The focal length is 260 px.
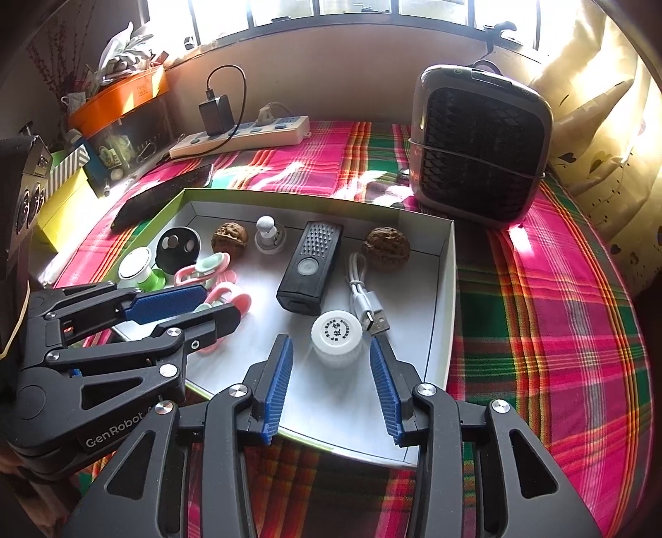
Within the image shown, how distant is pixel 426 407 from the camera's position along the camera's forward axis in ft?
0.234

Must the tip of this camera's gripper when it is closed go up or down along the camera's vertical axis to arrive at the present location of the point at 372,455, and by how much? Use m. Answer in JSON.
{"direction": "down", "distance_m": 0.052}

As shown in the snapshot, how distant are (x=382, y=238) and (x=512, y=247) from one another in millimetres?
132

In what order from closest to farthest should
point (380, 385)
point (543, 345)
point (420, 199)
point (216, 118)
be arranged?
point (380, 385)
point (543, 345)
point (420, 199)
point (216, 118)

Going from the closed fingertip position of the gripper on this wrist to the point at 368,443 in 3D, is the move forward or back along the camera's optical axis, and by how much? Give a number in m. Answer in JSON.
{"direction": "back", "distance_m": 0.021}

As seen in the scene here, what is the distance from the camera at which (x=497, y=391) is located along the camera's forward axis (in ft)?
0.379

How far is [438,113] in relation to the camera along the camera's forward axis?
0.145 m

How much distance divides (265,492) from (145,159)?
634mm

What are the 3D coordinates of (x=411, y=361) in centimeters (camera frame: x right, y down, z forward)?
(4.6, 4.7, 13.3)

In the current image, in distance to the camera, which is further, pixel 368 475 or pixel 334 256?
pixel 334 256

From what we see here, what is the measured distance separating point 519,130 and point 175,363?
24.2cm

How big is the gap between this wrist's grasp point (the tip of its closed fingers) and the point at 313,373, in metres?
0.021

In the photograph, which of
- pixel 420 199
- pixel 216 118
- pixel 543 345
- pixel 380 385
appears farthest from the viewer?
pixel 216 118

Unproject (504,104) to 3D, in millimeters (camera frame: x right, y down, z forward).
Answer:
(122, -120, 113)

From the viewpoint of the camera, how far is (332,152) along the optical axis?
307 millimetres

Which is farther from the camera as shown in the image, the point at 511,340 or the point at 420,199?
the point at 420,199

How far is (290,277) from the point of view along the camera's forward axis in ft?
0.491

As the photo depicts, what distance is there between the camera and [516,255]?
176 millimetres

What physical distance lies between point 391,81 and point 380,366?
1.532 feet

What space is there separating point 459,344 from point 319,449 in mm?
104

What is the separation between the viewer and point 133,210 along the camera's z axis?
0.846 ft

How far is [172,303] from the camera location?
0.132 meters

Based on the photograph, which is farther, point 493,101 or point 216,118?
point 216,118

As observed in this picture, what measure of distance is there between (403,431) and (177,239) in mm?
198

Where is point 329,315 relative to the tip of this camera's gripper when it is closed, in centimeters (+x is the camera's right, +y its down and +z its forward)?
(-0.1, -1.6, 0.7)

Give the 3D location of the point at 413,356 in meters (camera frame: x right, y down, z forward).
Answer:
(0.048, 0.045, 0.135)

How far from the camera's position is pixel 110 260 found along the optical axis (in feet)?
0.719
